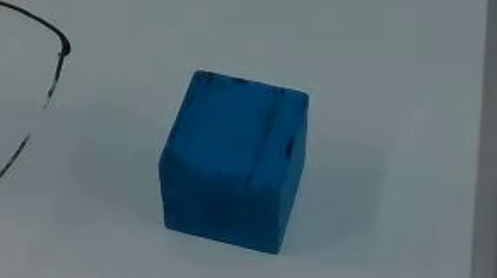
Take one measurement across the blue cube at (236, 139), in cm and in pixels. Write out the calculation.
True size ≈ 6.6 cm
Edges: (213, 238), (251, 81)
Size in pixels = √((251 - 213)² + (238 - 81)²) = 162 px
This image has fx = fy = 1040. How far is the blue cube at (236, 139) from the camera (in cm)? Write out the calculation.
Depth = focal length · true size / size in pixels = 1040 · 6.6 / 162 = 42.4 cm
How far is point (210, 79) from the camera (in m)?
0.42
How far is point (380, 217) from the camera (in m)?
0.43
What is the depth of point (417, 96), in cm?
47.6
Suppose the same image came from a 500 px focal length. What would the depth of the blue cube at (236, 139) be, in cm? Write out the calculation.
Depth = focal length · true size / size in pixels = 500 · 6.6 / 162 = 20.4 cm
